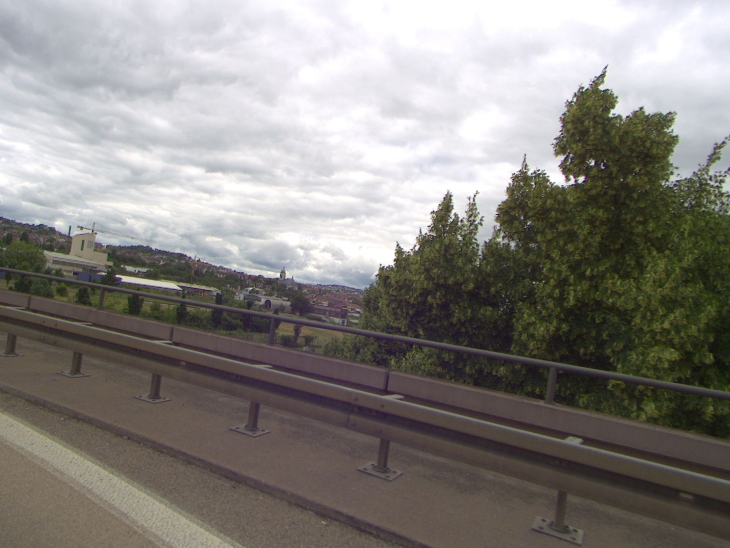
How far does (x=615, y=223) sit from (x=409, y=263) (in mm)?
3207

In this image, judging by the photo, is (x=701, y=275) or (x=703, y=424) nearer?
(x=703, y=424)

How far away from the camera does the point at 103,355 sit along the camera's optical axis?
5.11 meters

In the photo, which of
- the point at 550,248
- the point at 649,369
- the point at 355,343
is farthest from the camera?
the point at 355,343

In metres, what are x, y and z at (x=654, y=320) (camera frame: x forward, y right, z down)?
(6.50, 3.48, 0.55)

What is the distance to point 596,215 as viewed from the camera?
796cm

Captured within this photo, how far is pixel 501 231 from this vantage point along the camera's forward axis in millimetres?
8747

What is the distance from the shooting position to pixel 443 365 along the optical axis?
28.3 ft

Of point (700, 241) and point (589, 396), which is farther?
point (700, 241)

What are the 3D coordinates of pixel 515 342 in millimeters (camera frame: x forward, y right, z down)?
(8313, 2368, 1050)

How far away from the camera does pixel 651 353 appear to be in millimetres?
6388

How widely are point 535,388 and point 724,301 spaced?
2.56m

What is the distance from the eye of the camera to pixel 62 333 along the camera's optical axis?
17.9ft

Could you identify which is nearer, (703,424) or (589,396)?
(703,424)

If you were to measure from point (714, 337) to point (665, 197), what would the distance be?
2274mm

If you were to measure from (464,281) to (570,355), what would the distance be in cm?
183

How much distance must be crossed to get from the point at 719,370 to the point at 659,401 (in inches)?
43.1

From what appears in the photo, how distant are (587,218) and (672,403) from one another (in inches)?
117

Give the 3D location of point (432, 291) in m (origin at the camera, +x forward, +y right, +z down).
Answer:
(8.85, 1.14, 0.28)

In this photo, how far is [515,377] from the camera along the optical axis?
26.2 feet

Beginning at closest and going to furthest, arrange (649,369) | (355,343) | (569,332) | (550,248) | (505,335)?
(649,369)
(569,332)
(550,248)
(505,335)
(355,343)

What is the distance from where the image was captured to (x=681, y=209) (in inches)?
341

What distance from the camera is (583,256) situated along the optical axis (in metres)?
7.71
